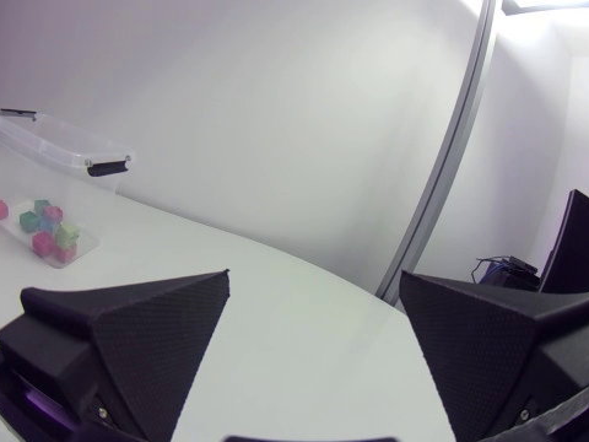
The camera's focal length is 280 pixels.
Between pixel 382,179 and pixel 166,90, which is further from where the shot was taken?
Pixel 382,179
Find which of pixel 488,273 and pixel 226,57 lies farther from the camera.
Pixel 488,273
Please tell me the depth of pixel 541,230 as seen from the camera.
50 inches
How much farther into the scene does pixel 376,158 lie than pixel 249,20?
9 inches
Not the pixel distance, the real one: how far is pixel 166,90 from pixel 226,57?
7 inches
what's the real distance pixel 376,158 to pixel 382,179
3 inches
